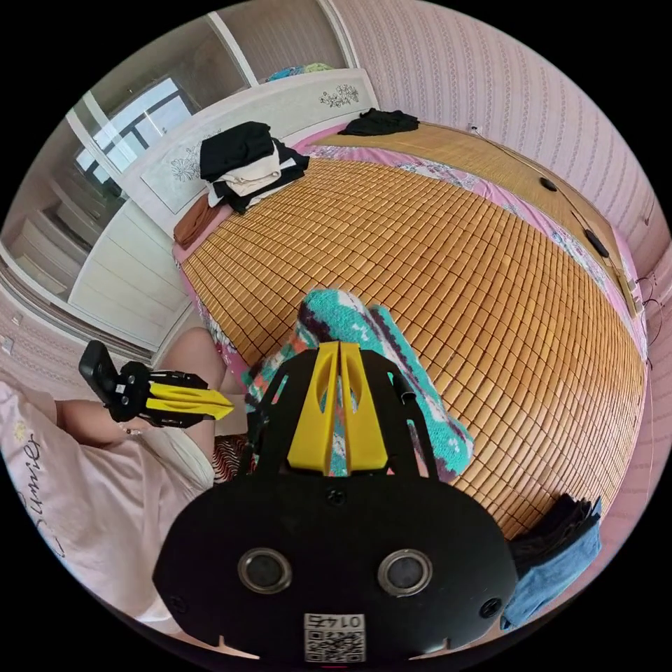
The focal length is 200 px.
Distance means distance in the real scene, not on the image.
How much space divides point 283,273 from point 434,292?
37.4 centimetres

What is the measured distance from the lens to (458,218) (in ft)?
1.429

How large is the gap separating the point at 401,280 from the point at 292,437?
420 millimetres

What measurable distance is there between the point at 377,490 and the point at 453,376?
0.342 m

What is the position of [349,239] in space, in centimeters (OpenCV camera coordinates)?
(3.5, -27.8, 48.7)

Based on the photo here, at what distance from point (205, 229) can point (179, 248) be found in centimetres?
15.3

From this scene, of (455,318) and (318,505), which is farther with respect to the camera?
(455,318)

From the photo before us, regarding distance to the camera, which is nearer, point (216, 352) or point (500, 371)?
point (500, 371)

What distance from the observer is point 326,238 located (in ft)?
1.663

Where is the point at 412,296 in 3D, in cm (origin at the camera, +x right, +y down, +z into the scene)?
(16.1, -9.8, 39.2)

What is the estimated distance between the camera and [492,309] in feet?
1.119

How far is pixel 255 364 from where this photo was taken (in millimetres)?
404

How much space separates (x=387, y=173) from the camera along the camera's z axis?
584 mm

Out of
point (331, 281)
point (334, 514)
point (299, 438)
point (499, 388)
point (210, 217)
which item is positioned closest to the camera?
point (334, 514)

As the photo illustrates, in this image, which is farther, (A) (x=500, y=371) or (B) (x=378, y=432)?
(A) (x=500, y=371)

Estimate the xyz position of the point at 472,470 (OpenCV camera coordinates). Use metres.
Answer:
(0.241, 0.227, 0.256)

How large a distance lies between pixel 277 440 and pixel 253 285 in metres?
0.519

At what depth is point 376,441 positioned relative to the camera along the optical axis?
0.064 meters

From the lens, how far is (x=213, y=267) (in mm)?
588

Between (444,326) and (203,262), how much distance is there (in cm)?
82.7

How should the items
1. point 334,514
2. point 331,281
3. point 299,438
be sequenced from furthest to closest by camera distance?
point 331,281 → point 299,438 → point 334,514

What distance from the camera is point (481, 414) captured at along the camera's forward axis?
285 mm

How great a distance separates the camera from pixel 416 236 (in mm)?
446
